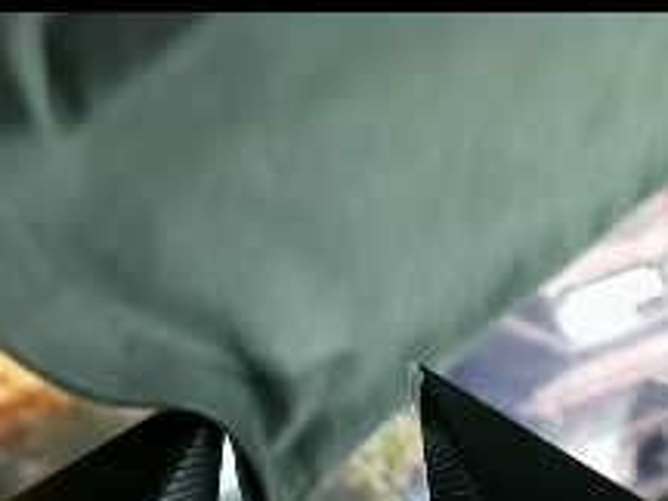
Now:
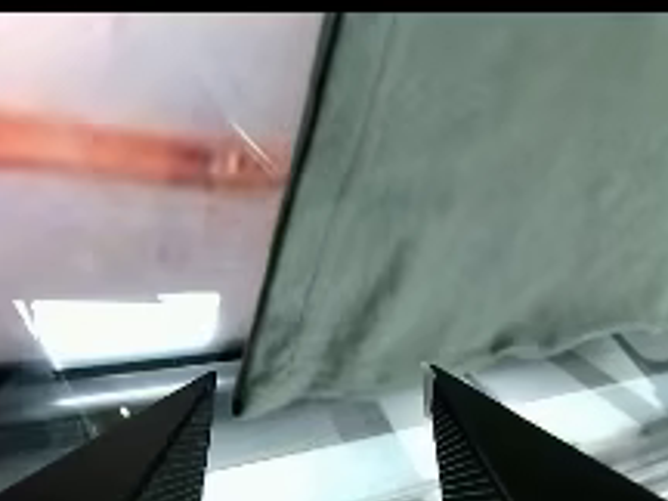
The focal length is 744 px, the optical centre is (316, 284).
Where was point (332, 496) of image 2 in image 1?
out of view
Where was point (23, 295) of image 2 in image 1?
out of view
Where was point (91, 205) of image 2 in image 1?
out of view
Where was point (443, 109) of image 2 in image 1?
out of view
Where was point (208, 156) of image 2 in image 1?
out of view
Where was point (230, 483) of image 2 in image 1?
out of view
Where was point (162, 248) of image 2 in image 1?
out of view
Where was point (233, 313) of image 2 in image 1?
out of view
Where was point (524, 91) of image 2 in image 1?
out of view
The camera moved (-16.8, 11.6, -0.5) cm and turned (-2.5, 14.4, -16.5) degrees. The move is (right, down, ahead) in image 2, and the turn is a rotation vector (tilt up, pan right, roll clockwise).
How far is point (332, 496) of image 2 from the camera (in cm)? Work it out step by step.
Match in image 1: out of view, so can't triangulate
Depth ≈ 26.5 cm
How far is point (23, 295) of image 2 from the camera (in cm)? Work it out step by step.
Match in image 1: out of view, so can't triangulate
Depth ≈ 15.1 cm
